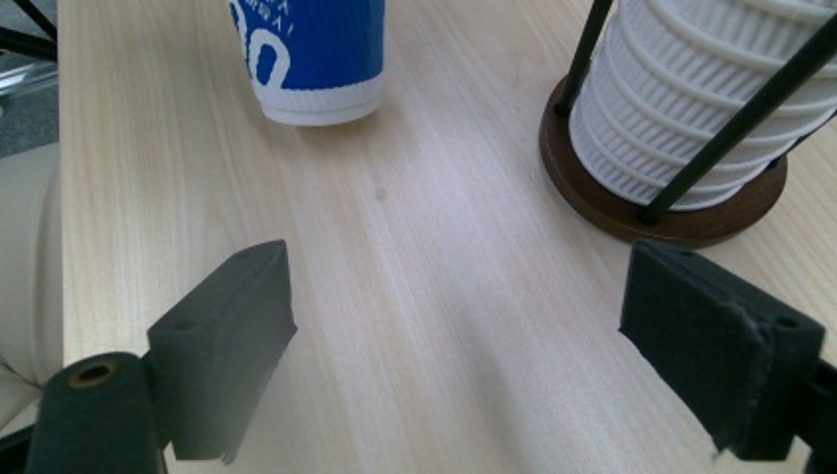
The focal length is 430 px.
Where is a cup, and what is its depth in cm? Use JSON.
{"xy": [312, 40], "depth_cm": 16.6}
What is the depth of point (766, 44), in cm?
10.8
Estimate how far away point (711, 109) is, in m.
0.130
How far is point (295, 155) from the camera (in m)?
0.214
